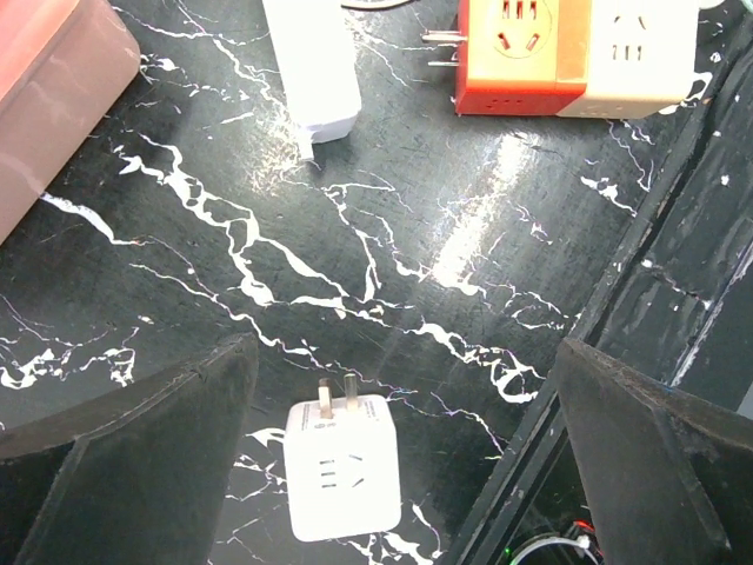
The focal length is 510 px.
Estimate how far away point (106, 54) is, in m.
0.223
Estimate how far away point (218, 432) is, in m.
0.123
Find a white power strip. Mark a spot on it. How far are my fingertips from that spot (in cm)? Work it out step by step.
Where the fingertips would meet: pixel (403, 347), depth ≈ 14.9 cm
White power strip: pixel (312, 38), depth ≈ 20.8 cm
Forward = object depth − fingertip depth = 20.8 − 14.9 = 5.9 cm
Right of the fingertips ≈ -3.9 cm
Down from the fingertips ≈ -12.0 cm
Distance = √(forward² + right² + down²) = √(5.9² + (-3.9)² + (-12.0)²) = 13.9 cm
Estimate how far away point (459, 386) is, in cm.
32.0
